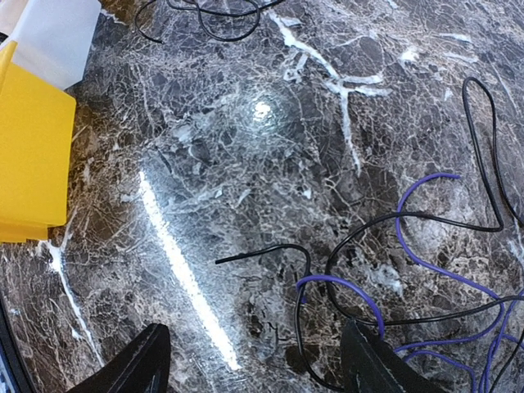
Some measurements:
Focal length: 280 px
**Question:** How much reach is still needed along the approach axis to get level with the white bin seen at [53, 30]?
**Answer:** 5.1 in

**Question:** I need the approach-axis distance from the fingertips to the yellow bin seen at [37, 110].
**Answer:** 3.7 in

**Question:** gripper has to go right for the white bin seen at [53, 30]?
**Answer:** no

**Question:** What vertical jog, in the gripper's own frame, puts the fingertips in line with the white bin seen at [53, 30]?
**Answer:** up: 5.4 in

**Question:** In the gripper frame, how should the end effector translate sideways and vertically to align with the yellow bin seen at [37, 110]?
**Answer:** left: 5.8 in, up: 3.1 in

